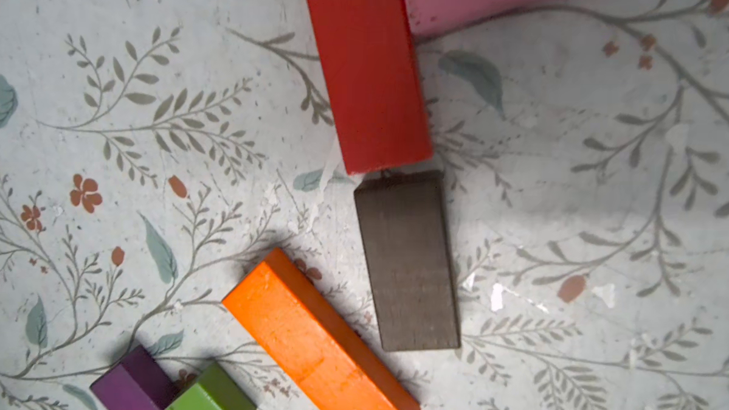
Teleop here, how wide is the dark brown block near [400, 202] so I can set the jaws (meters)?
0.029
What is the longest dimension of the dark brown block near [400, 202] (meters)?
0.061
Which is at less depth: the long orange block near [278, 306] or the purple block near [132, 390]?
long orange block
